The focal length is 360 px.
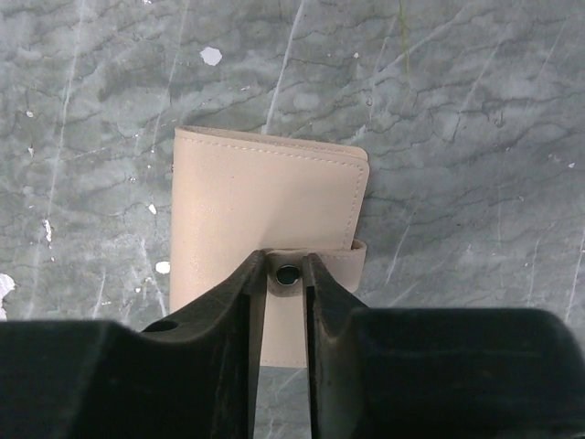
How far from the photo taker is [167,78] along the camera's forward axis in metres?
0.14

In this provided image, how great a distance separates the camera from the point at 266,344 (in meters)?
0.17

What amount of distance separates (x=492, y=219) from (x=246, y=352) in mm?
130

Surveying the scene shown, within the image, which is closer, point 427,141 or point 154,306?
point 427,141

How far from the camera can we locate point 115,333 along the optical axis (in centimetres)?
3.6

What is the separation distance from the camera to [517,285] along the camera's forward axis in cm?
18.0

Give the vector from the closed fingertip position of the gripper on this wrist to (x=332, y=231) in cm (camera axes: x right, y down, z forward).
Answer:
(1.7, -1.1, 0.1)

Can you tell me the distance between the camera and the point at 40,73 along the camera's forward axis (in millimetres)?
135

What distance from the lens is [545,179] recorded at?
160 mm

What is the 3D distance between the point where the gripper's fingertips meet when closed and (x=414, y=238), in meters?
0.06

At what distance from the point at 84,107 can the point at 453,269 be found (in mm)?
177

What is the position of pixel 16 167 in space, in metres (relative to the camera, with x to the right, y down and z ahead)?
(-0.117, -0.020, 0.148)

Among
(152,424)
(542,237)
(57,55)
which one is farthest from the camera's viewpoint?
(542,237)

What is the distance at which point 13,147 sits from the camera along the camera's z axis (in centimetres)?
14.5

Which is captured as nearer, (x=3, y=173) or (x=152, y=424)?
(x=152, y=424)

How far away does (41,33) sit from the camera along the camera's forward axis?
0.428ft

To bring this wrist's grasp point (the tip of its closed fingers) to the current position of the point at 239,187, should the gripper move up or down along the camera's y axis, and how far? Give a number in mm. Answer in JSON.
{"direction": "up", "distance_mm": 28}

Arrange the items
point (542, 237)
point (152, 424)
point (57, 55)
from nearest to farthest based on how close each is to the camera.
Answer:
point (152, 424) → point (57, 55) → point (542, 237)

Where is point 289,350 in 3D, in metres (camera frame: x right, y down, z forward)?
(-0.005, 0.062, 0.167)

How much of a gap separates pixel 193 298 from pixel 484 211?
0.453 feet

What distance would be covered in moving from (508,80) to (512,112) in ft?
0.04

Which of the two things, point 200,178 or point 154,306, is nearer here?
point 200,178

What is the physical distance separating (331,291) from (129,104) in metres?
0.11

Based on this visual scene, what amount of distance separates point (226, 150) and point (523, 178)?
130mm

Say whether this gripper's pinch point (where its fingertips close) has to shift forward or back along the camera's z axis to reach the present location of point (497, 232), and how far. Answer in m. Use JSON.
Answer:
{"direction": "forward", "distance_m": 0.019}

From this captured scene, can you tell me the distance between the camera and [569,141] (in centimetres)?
15.4

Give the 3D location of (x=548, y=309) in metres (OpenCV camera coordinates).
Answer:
(0.130, 0.048, 0.186)
